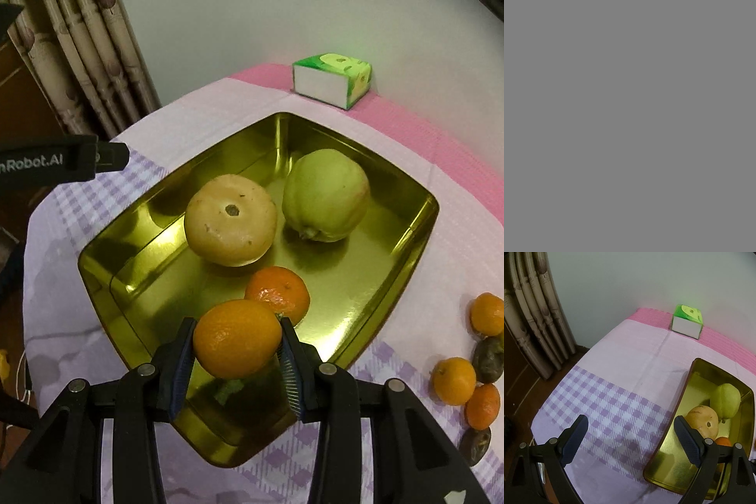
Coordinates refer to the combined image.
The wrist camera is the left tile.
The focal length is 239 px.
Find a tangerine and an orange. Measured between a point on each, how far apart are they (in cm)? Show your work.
Tangerine: pixel (278, 292), depth: about 13.7 cm
Orange: pixel (237, 338), depth: about 9.6 cm
Difference in the image plane: about 2.8 cm
Depth difference = 13.7 - 9.6 = 4.1 cm
Total distance = sqrt(difference in the image plane^2 + depth difference^2) = sqrt(2.8^2 + 4.1^2) = 5.0 cm
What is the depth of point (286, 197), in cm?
16.5
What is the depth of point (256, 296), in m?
0.139
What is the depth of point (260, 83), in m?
0.343
